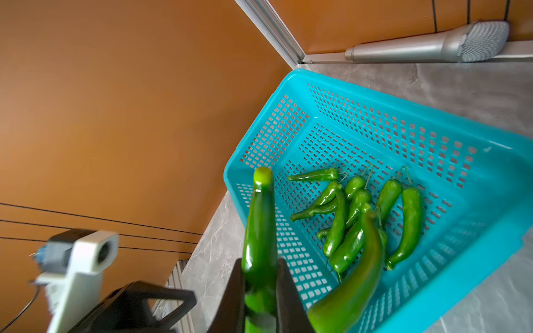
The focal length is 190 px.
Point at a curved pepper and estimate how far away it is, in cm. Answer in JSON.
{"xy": [324, 175], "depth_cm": 32.9}
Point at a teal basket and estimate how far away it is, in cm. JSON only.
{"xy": [326, 123], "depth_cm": 39.6}
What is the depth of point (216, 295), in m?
0.449
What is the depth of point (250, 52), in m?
0.515
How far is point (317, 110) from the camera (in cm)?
39.5
